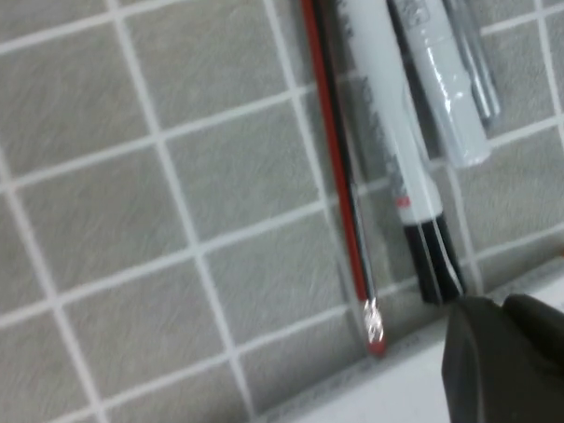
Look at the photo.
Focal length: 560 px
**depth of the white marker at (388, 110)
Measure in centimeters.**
It's roughly 18.9 centimeters from the lens.

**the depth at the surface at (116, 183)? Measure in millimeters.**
Somewhere near 185 millimeters.

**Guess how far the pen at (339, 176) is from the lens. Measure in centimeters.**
Close to 19.6 centimeters.

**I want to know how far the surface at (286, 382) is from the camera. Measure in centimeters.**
Approximately 20.4 centimeters.

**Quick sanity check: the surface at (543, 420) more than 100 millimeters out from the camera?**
No

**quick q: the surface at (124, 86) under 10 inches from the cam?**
Yes

